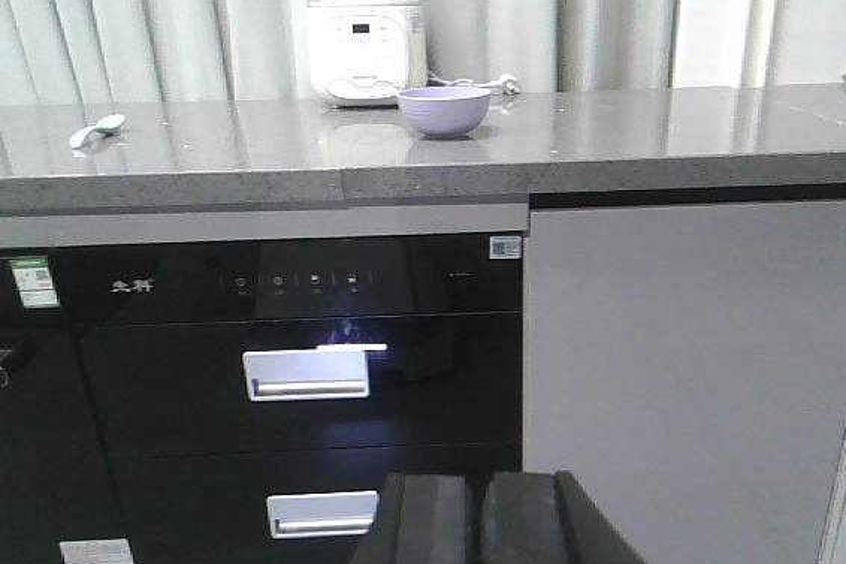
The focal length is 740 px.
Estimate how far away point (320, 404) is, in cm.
104.3
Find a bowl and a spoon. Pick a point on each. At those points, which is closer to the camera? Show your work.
Bowl: at (446, 111), depth ≈ 99.8 cm
Spoon: at (108, 123), depth ≈ 112.1 cm
Compare the depths: 99.8 < 112.1
Closer to the camera: bowl
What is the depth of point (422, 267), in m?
0.96
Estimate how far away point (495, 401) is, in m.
1.05
